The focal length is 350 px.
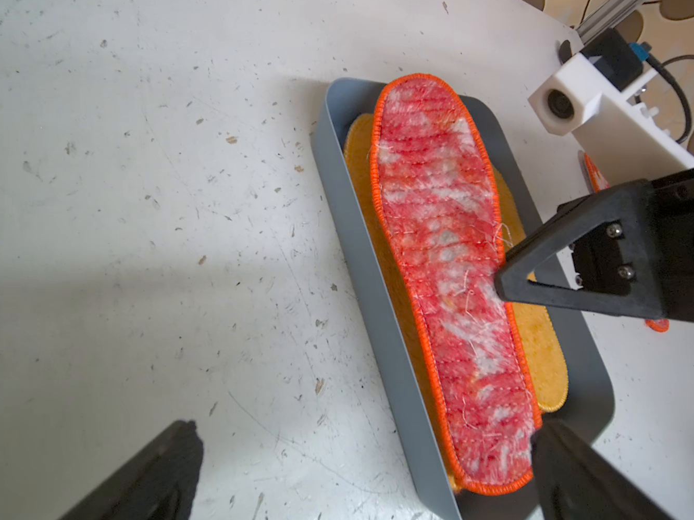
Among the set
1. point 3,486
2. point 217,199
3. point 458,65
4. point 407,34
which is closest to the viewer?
point 3,486

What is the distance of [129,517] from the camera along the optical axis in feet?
0.239

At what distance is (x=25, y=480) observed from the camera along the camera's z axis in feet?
0.461

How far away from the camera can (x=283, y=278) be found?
8.26 inches

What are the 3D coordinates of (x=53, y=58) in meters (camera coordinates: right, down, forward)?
(-0.153, -0.099, 0.187)

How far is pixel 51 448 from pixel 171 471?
0.318 ft

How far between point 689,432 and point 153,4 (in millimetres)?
626

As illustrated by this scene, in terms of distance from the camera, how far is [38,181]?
169mm

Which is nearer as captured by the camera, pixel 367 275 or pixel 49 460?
pixel 49 460

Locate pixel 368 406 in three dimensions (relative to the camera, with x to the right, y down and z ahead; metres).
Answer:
(0.013, 0.080, 0.210)

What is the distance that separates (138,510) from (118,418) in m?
0.099

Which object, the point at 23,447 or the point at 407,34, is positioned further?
the point at 407,34

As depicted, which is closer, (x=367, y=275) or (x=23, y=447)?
(x=23, y=447)

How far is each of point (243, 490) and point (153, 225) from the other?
12.9 centimetres

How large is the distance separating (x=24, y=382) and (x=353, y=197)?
6.46 inches

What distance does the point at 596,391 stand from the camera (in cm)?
26.7

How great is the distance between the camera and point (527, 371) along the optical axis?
7.15 inches

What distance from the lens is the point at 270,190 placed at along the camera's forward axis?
0.223m

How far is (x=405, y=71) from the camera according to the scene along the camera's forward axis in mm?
333

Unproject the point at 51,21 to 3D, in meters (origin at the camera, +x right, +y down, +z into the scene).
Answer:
(-0.159, -0.122, 0.193)

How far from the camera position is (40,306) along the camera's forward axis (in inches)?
6.16

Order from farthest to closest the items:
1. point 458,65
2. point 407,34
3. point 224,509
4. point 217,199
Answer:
1. point 458,65
2. point 407,34
3. point 217,199
4. point 224,509
